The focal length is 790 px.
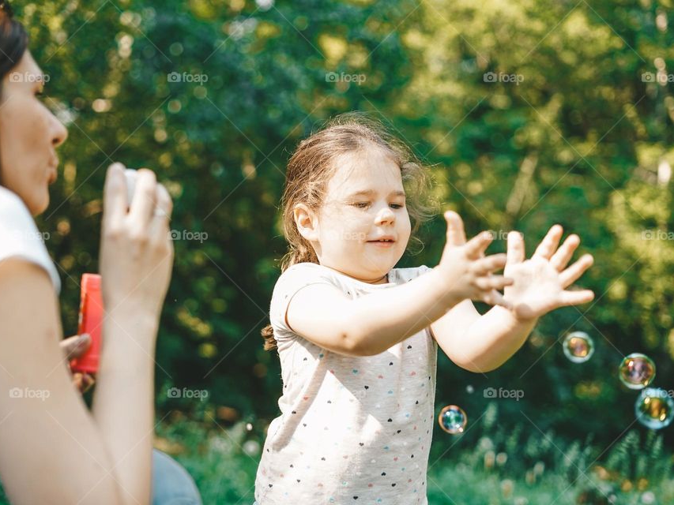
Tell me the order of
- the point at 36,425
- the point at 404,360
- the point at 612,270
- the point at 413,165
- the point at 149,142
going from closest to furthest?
the point at 36,425, the point at 404,360, the point at 413,165, the point at 149,142, the point at 612,270

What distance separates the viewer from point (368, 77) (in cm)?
740

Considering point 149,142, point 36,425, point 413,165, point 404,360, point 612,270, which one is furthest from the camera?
point 612,270

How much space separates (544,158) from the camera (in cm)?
906

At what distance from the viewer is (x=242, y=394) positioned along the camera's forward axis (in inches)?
289

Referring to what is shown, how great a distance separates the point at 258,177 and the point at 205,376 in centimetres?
192

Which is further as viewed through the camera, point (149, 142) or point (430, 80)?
point (430, 80)

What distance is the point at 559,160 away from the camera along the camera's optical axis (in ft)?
29.6

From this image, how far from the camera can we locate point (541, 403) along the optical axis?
7.94 m

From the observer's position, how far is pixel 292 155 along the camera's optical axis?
257 cm

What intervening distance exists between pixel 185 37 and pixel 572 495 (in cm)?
454

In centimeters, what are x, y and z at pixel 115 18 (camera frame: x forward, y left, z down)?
(641, 181, -192)

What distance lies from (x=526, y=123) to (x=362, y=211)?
7.44 meters

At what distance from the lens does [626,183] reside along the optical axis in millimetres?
8386

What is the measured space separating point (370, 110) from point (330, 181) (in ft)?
17.0

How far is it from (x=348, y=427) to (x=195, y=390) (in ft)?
17.9

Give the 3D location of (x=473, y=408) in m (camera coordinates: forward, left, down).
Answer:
(7.37, -1.28, 1.46)

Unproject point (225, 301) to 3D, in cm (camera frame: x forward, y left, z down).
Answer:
(747, 106, 47)

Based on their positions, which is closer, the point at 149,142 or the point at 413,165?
the point at 413,165

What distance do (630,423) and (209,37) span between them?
537 cm

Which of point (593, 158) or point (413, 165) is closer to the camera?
point (413, 165)

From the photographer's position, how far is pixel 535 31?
9239 millimetres

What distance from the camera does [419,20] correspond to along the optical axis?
9.08 meters
